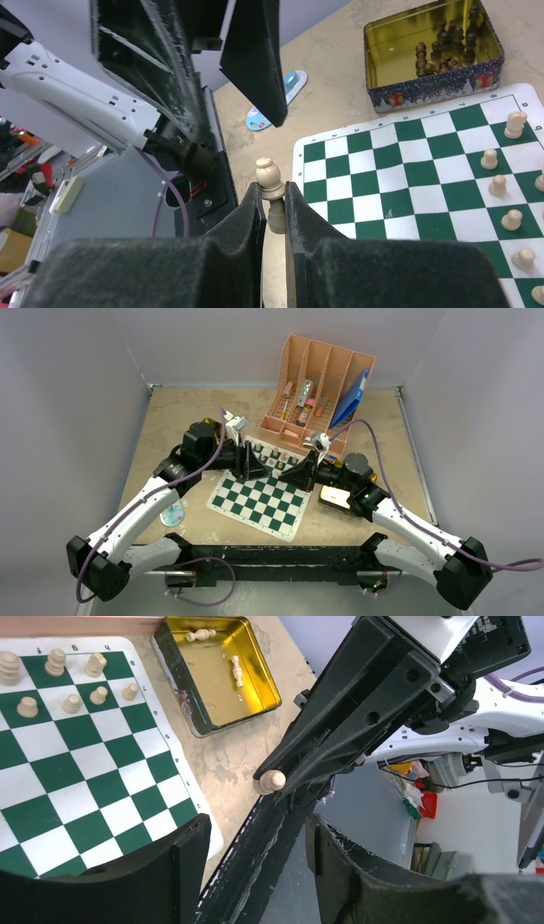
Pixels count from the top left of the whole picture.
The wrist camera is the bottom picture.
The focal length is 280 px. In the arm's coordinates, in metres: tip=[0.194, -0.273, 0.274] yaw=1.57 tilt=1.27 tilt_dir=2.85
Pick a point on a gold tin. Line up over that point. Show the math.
Gold tin: at (260, 676)
Where the gripper would land: (120, 844)
Offset right in the picture ≈ 0.178 m
Offset up in the picture ≈ 0.313 m
Picture right, in the arm's axes = (cos(yaw), sin(yaw)) = (cos(1.57), sin(1.57)) = (0.001, 1.000)
Picture up, in the arm's axes = (-sin(yaw), cos(yaw)) = (-1.000, 0.001)
Move = offset right × picture right + offset up × picture up = 0.178 × (0.001, 1.000) + 0.313 × (-1.000, 0.001) = (-0.313, 0.178) m
Target = tip + move = (0.194, -0.273) + (-0.313, 0.178) = (-0.119, -0.095) m
Length of the move = √((-0.313)² + 0.178²) = 0.360 m
Lined up to begin with (within 0.02 m)? 0.360 ≥ 0.02, so no
